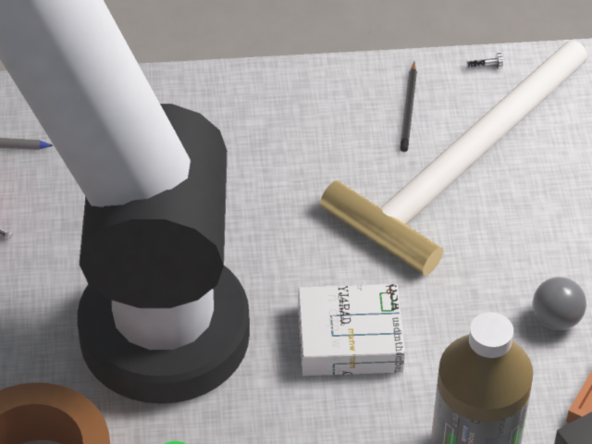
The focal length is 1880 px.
> distance from the bolt at (487,62) to the hammer at (447,167)? Reply in plain English.
They're about 0.15 meters apart.
> Need depth of the box at (351,329) from the camera. Reply in plain English.
Around 1.47 meters.
> What's the camera depth reading for the hammer at (447,167)? Reply in plain English.
About 1.58 meters.
> What's the distance to the bottle at (483,387) from the camera position? Reply in plain English.
Approximately 1.31 meters.
